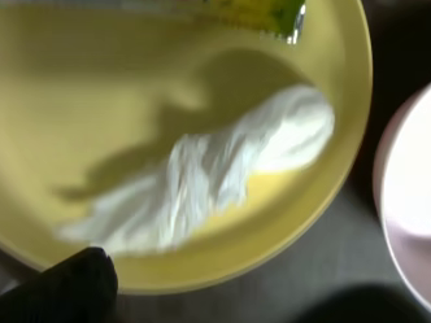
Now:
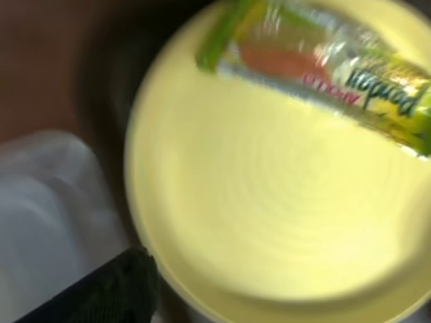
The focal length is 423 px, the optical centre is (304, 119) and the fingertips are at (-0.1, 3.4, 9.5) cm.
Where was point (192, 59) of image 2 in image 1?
out of view
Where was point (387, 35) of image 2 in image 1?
out of view
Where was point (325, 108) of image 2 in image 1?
[156, 13]
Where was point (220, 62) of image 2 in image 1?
out of view
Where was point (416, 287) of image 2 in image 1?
[330, 176]
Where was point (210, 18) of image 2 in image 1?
out of view
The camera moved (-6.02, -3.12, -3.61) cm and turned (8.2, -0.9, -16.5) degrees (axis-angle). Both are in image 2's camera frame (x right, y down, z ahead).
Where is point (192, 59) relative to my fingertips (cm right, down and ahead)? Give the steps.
Match in image 1: out of view, so can't triangulate
Estimated depth ≈ 21.2 cm
Right of the camera = (x − centre x) × depth ÷ focal length = (192 − 304) × 21.2 ÷ 423 = -5.6 cm
Down from the camera = (y − centre y) × depth ÷ focal length = (59 − 119) × 21.2 ÷ 423 = -3.0 cm
Offset = (right, down, depth) − fingertips = (-5.6, -3.0, 21.2) − (-0.1, 3.4, 9.5) = (-5.5, -6.4, 11.7) cm
Between the fingers? no
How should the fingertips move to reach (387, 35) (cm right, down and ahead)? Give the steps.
Match in image 1: out of view, so can't triangulate
Estimated depth ≈ 23.4 cm
Right of the camera = (x − centre x) × depth ÷ focal length = (387 − 304) × 23.4 ÷ 423 = 4.6 cm
Down from the camera = (y − centre y) × depth ÷ focal length = (35 − 119) × 23.4 ÷ 423 = -4.6 cm
Offset = (right, down, depth) − fingertips = (4.6, -4.6, 23.4) − (-0.1, 3.4, 9.5) = (4.7, -8.0, 13.9) cm
Between the fingers? no
